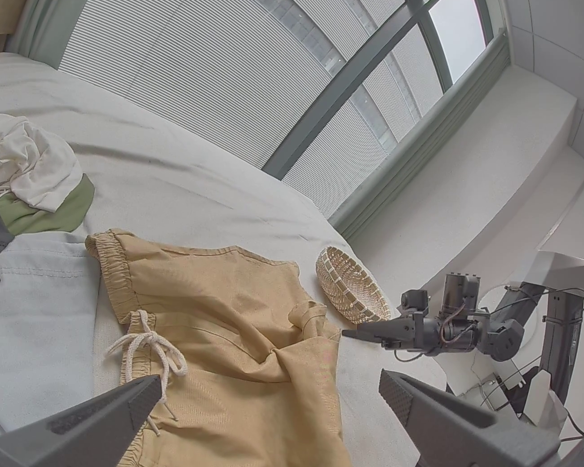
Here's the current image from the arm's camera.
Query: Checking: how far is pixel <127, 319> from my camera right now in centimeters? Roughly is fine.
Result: 19 centimeters
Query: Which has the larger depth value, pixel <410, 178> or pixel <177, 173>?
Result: pixel <410, 178>
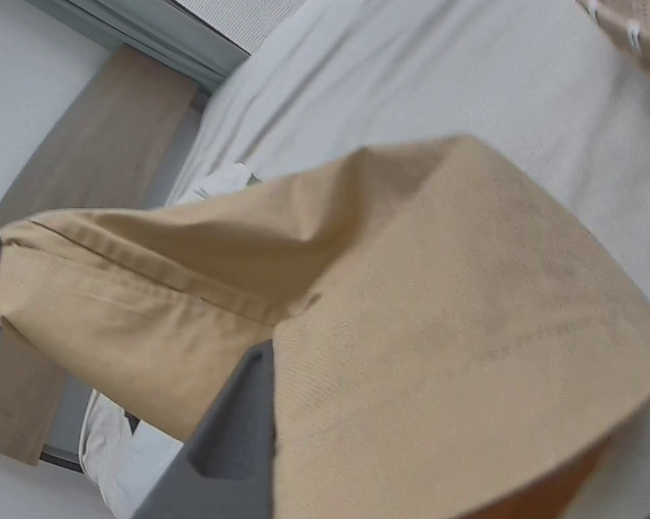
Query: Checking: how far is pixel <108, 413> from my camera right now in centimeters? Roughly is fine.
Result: 69 centimeters
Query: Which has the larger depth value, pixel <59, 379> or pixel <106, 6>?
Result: pixel <106, 6>
